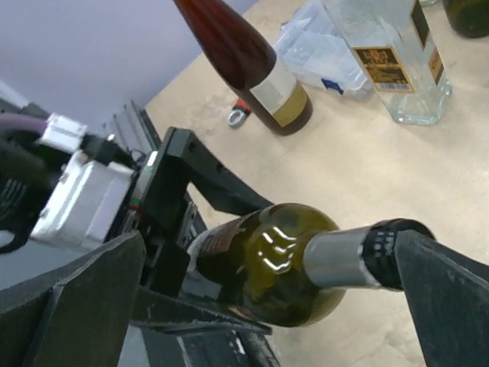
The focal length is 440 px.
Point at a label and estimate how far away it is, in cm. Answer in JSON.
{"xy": [380, 60], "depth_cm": 43.3}
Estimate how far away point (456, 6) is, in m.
0.51
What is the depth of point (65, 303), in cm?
8.7
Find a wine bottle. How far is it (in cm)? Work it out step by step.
Position in the image: (282, 263)
Edge pixels: (299, 326), (316, 209)
Span in the image = √((316 - 299)² + (326 - 209)²) = 118 px
Actual span ≈ 6.7 cm
Distance = focal length × actual span / span in the image = 440 × 6.7 / 118 = 25.0 cm
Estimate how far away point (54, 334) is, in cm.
8.3
